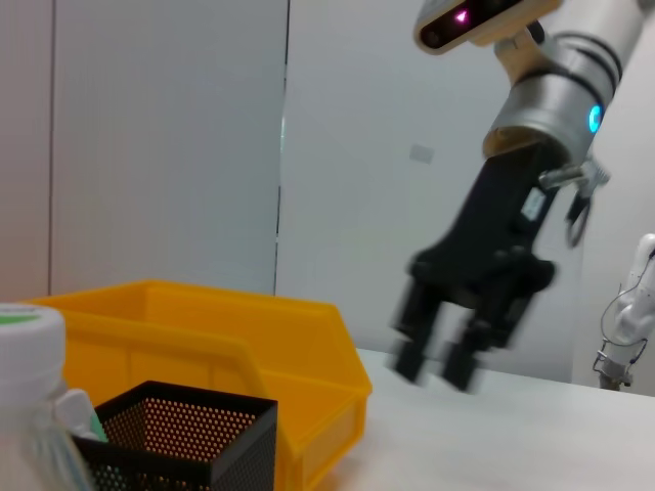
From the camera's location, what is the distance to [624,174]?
7.766 feet

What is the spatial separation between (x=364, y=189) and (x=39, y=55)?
18.15 inches

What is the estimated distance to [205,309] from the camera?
1.729ft

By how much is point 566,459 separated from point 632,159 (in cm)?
212.8

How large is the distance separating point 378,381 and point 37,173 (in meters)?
0.415

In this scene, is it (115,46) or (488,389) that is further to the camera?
(488,389)

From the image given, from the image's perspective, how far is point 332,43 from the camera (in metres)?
0.846

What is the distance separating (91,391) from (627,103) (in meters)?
2.399

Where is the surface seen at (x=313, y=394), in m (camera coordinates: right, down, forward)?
(-0.006, 0.114, 0.488)

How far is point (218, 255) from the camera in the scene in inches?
29.73

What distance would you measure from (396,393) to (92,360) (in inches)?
13.96

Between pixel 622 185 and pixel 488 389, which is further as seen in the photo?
pixel 622 185

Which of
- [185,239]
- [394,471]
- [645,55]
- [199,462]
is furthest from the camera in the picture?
[645,55]

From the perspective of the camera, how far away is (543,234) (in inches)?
30.79

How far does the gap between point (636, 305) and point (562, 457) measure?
1.565m

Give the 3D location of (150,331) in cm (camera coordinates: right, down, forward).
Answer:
(-10.6, 5.2, 39.3)

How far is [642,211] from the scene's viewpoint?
93.02 inches

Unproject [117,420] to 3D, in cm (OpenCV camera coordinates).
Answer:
(-9.5, 8.1, 29.4)

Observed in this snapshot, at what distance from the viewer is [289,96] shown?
87.2 cm

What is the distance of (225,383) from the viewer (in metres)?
0.376

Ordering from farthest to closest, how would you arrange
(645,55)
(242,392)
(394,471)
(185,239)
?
1. (645,55)
2. (185,239)
3. (394,471)
4. (242,392)

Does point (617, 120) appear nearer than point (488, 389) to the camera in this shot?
No

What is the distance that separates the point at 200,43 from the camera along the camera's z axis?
0.681m
